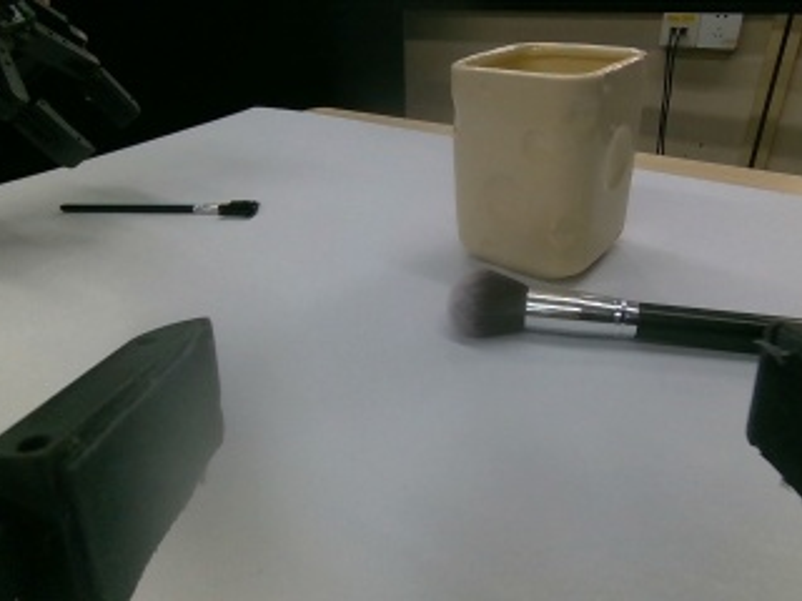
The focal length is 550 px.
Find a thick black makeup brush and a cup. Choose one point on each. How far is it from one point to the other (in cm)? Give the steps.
Thick black makeup brush: pixel (497, 306), depth ≈ 25.2 cm
Cup: pixel (545, 96), depth ≈ 24.3 cm
Gap in the image plane ≈ 9.6 cm
Depth gap = 25.2 − 24.3 = 0.9 cm
Total distance = √(gap in the image plane² + depth gap²) = √(9.6² + 0.9²) = 9.6 cm
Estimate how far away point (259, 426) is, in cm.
22.1
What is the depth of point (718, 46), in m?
1.258
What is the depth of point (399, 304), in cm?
29.0
